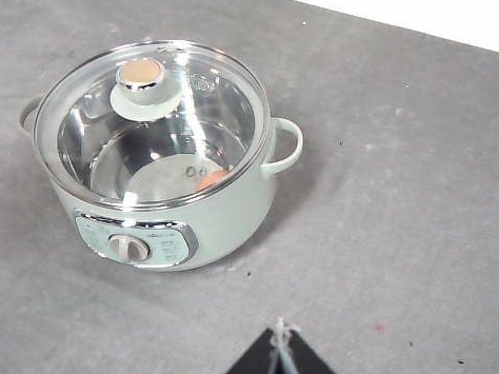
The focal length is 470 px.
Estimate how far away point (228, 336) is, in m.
0.512
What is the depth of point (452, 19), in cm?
75.1
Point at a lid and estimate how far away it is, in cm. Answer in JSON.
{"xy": [139, 142], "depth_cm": 59.8}
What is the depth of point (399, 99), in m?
0.697
